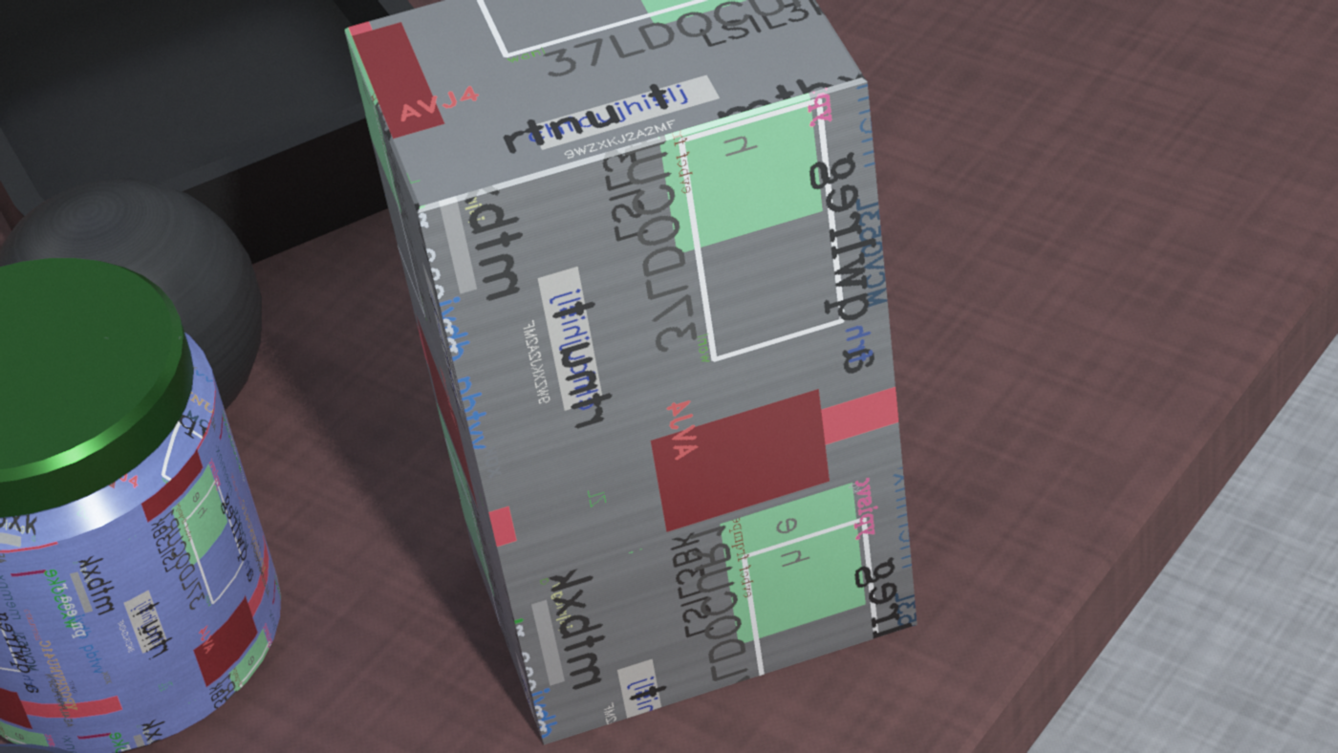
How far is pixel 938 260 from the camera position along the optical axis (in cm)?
79.0

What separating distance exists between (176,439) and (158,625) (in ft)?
0.154

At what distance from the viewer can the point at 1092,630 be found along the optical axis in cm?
70.5

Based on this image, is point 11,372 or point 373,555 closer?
point 11,372

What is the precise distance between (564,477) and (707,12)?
10.7cm

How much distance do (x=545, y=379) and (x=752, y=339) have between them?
47 millimetres

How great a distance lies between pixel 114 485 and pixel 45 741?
0.268 feet

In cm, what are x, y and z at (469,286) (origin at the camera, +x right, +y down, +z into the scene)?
(-4.1, -1.9, 58.0)

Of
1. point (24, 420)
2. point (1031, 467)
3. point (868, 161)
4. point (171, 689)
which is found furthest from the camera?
point (1031, 467)

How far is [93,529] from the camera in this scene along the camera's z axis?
63.8cm

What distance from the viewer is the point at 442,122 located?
0.584 meters

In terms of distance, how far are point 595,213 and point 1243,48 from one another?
1.087 feet

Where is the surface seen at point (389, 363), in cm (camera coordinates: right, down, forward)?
(-7.8, -0.4, 78.7)

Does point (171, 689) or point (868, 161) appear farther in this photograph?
point (171, 689)

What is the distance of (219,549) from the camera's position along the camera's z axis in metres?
0.672

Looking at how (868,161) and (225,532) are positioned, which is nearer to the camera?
(868,161)

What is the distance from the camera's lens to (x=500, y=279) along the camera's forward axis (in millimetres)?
582

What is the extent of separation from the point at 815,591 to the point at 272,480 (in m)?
0.167

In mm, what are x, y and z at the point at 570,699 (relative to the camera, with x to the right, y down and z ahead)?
(-24, 77, 670)

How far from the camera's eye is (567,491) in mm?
626

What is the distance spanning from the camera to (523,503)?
62.4cm

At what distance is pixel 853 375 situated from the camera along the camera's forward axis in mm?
630

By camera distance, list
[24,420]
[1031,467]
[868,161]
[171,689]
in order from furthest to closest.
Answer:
1. [1031,467]
2. [171,689]
3. [24,420]
4. [868,161]
